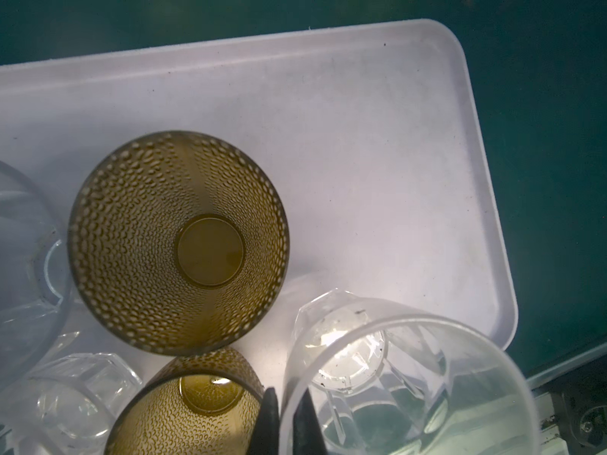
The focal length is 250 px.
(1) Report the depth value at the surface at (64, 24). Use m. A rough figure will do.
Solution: 0.17
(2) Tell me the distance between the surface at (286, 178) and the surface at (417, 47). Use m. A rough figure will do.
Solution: 0.16
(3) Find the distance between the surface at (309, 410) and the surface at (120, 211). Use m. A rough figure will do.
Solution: 0.10
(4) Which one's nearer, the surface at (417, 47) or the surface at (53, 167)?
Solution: surface at (53, 167)
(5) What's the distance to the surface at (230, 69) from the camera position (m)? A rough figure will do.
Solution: 0.19
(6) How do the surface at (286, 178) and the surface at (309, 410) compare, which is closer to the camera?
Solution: surface at (309, 410)
